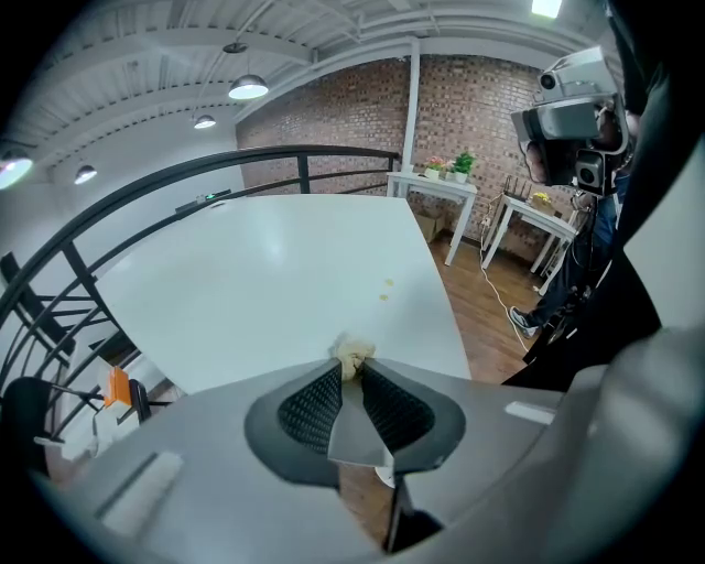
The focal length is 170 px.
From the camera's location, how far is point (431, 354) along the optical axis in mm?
123

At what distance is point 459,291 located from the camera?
4.199 feet

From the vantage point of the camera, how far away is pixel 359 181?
2606 mm

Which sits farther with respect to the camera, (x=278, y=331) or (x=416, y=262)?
(x=416, y=262)

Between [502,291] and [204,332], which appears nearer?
[204,332]

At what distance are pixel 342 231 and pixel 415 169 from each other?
2330 mm

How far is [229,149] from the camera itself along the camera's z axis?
12.197 feet

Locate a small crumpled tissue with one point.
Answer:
(354, 356)

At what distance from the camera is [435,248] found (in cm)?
184.5

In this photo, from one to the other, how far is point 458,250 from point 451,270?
0.513 metres

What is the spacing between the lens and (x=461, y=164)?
115.1cm

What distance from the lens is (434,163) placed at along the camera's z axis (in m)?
1.190

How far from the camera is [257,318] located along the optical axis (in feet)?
0.499

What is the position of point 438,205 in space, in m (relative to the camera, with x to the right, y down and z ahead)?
(1.185, -0.977, 2.024)

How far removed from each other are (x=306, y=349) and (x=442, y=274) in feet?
5.254

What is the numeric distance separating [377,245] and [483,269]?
1.846 meters

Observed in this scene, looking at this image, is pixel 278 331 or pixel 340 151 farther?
pixel 340 151

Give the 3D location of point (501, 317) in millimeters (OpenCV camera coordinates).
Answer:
(1174, 323, 1029)
